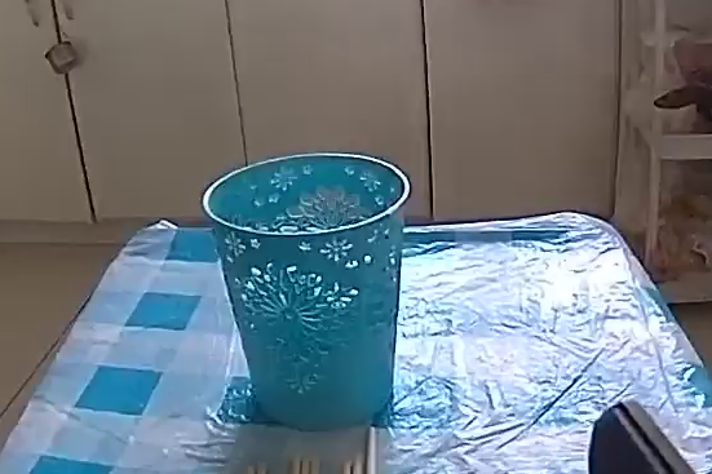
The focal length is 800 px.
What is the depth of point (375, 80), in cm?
148.7
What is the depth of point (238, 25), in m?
1.504
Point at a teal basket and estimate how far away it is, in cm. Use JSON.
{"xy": [283, 306], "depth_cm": 48.5}
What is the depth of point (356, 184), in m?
0.563
